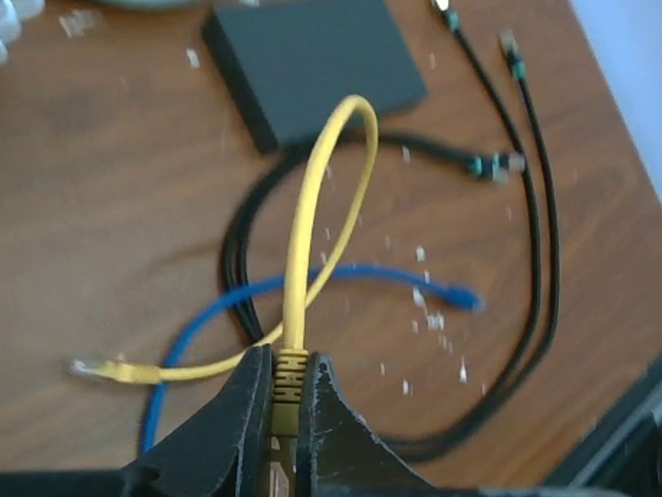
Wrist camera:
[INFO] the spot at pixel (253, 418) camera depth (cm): 9.4
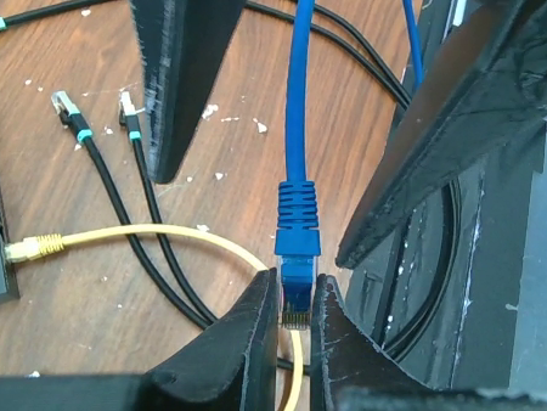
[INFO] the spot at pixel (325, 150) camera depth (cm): 41.3
